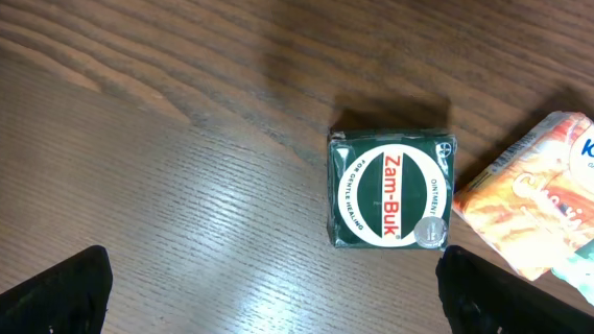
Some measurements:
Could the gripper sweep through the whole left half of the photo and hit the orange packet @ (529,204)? no
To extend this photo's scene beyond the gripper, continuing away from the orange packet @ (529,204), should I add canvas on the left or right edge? left
